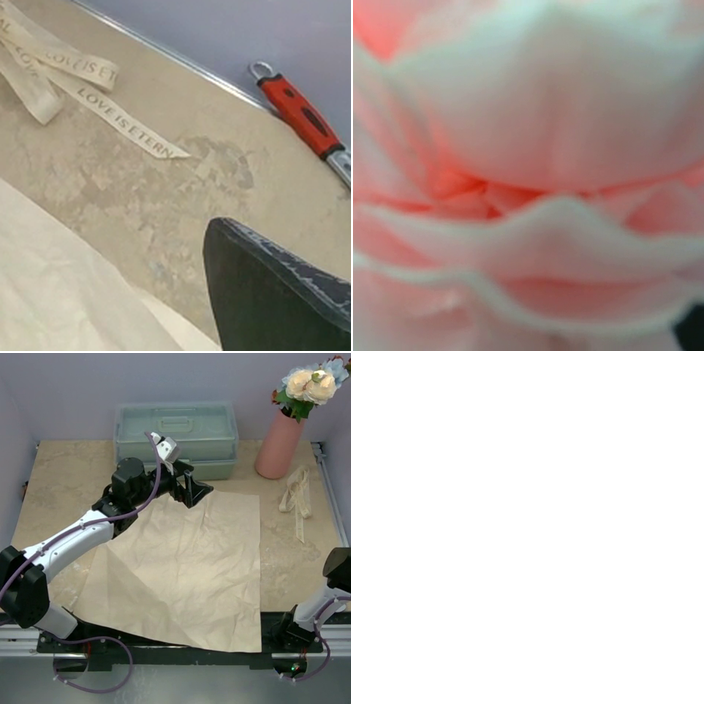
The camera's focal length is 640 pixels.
### Between the spot at <130, 243> and the wrench seen at <335, 158>, which is at greater depth?
A: the wrench seen at <335, 158>
B: the spot at <130, 243>
A: the wrench seen at <335, 158>

### Which is farther out, the spot at <256, 31> or the spot at <311, 321>?
A: the spot at <256, 31>
B: the spot at <311, 321>
A: the spot at <256, 31>

### If I'm looking through this camera, how far away is the spot at <81, 253>?
A: 25.4 centimeters
B: 50.8 centimeters
C: 12.7 centimeters
B: 50.8 centimeters

